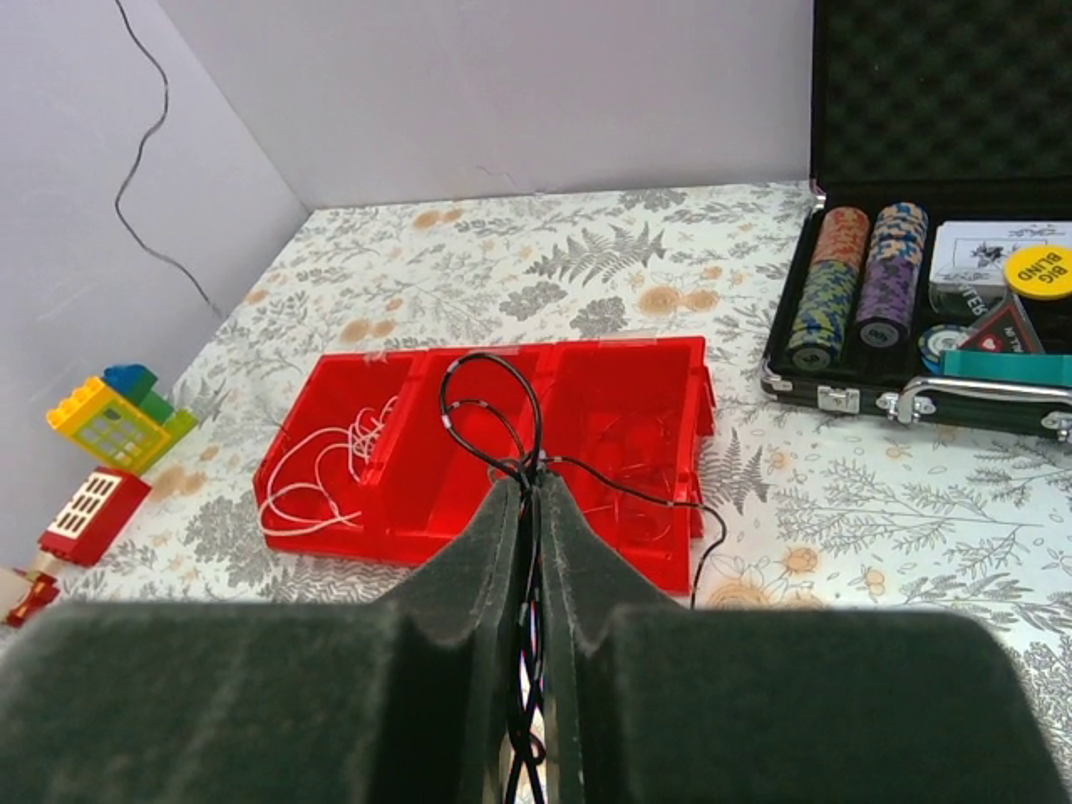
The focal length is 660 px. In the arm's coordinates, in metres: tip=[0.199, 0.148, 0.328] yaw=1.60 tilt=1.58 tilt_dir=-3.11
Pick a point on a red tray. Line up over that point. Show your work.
Red tray: at (627, 402)
Spot straight below the gripper: (718, 779)
Error right in the image ≈ -0.026 m
Error up in the image ≈ 0.277 m
Image right, in the arm's axes = (cos(yaw), sin(yaw)) = (cos(1.60), sin(1.60)) = (-0.029, 1.000)
Image up, in the arm's axes = (-sin(yaw), cos(yaw)) = (-1.000, -0.029)
Move = error right · image right + error up · image up = -0.026 · (-0.029, 1.000) + 0.277 · (-1.000, -0.029) = (-0.276, -0.034) m
Target = tip + move = (0.199, 0.148) + (-0.276, -0.034) = (-0.077, 0.114) m
Distance to move = √((-0.276)² + (-0.034)²) = 0.278 m
Already lined up (within 0.02 m)? 0.278 ≥ 0.02, so no
